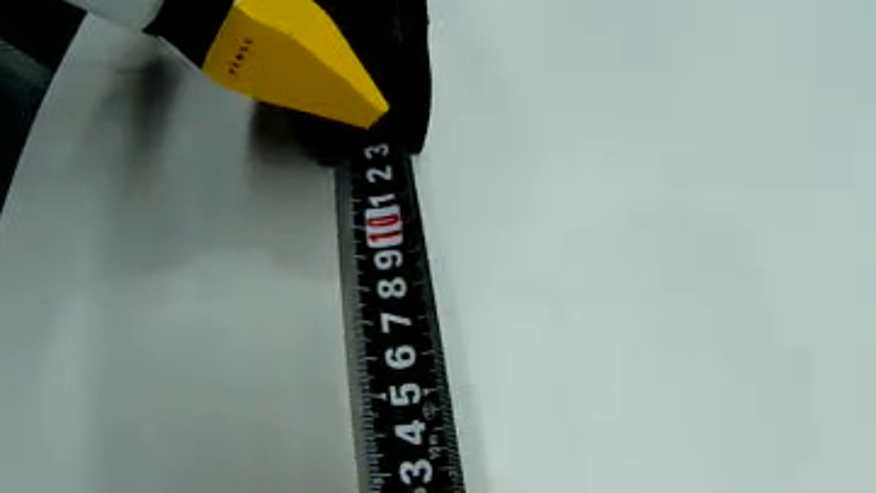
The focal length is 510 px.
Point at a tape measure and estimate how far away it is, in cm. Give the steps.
Position in the image: (408, 448)
Edge pixels: (355, 379), (441, 366)
Size in the image = √((441 − 355)² + (379 − 366)²) = 87 px
True size ≈ 2.1 cm
Distance from the camera = focal length × true size ÷ size in the image = 510 × 2.1 ÷ 87 = 12.3 cm
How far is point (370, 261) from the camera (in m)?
0.13
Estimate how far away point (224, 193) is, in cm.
17.2
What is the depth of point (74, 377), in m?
0.15
